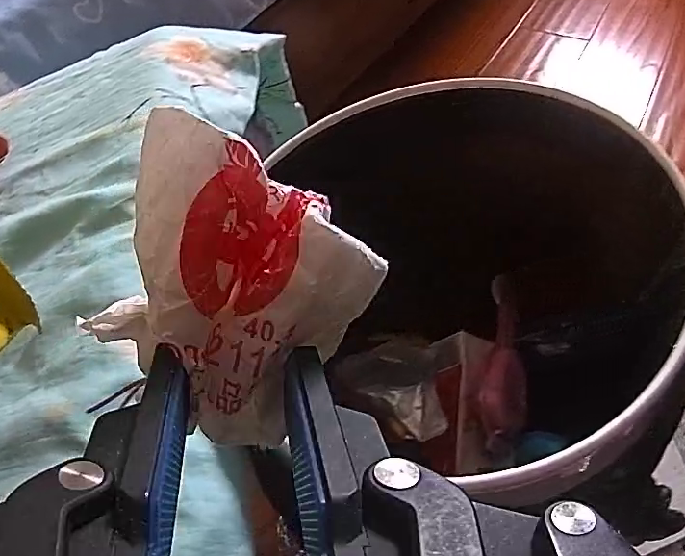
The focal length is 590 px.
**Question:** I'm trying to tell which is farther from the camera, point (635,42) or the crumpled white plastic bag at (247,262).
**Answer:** point (635,42)

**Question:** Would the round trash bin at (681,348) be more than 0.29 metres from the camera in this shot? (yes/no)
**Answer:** No.

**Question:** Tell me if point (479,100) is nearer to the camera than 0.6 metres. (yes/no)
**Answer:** Yes.

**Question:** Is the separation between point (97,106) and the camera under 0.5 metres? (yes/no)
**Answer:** Yes.

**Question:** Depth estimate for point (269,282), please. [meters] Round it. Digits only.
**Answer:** 0.11

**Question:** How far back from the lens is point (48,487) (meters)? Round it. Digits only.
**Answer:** 0.07

